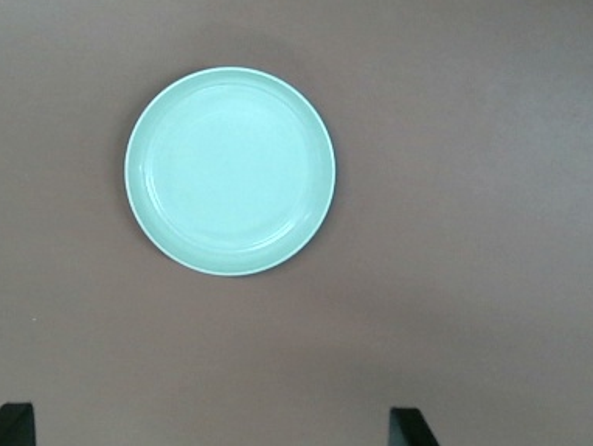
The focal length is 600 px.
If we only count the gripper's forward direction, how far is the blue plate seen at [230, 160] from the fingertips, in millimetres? Around 432 millimetres forward.
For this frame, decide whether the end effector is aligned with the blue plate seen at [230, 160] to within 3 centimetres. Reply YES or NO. NO.
